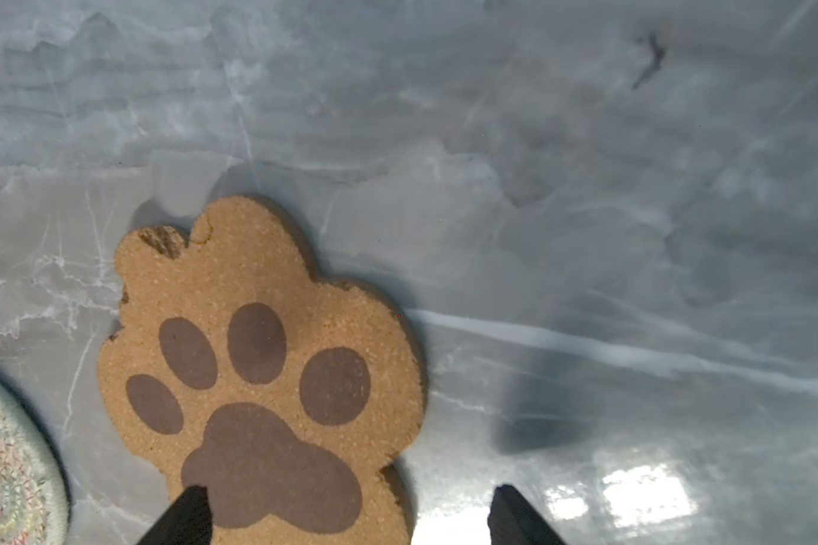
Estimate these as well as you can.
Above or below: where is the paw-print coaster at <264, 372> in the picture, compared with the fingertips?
above
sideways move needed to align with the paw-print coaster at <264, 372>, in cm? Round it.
3 cm to the left
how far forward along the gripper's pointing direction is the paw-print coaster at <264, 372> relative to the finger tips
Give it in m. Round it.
about 0.04 m
